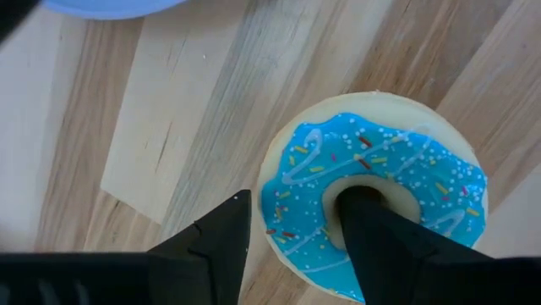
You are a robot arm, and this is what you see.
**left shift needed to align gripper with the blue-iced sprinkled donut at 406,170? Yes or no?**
no

